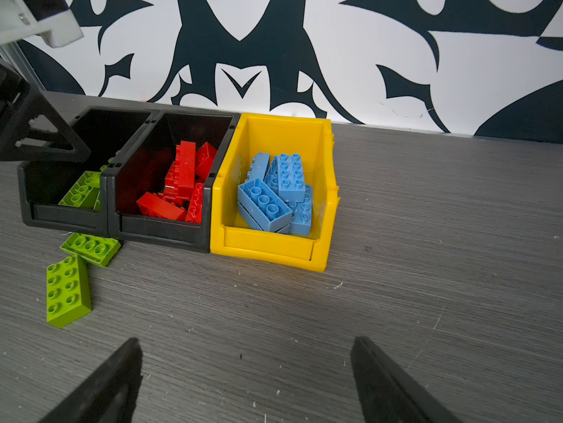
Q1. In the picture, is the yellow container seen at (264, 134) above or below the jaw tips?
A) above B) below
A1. A)

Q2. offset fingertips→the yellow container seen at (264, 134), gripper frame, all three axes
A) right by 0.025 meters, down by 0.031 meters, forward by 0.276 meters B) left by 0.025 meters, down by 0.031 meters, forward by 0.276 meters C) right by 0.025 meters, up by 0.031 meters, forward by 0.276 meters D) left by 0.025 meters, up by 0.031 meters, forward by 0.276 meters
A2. C)

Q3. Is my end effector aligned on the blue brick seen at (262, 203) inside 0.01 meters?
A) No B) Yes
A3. A)

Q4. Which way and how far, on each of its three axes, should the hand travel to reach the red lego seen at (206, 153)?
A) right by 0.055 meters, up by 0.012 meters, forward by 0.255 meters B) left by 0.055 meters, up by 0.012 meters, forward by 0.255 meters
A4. B)

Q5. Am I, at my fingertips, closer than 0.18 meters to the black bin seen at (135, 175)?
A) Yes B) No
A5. B)

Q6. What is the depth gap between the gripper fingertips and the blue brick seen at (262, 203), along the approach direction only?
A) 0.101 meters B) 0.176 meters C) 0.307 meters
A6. B)

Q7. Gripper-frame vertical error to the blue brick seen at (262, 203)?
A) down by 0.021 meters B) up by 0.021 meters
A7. A)

